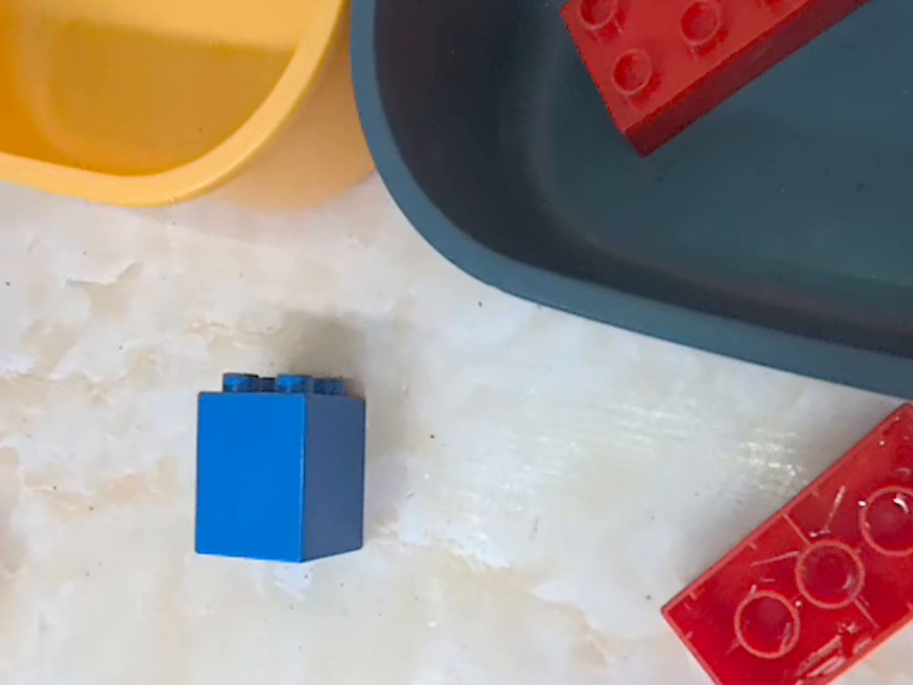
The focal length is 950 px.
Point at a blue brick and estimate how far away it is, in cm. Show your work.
Location: (281, 427)
Opposite edges: (278, 559), (282, 376)
Size in pixels = sqrt((282 - 278)**2 + (559 - 376)**2) = 183 px
Physical size ~ 4.2 cm
Distance = focal length * physical size / size in pixels = 950 * 4.2 / 183 = 21.8 cm
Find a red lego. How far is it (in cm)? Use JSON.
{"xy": [893, 527], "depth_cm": 18.9}
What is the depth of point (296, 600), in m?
0.265
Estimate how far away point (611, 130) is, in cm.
22.5
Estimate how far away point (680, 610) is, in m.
0.205
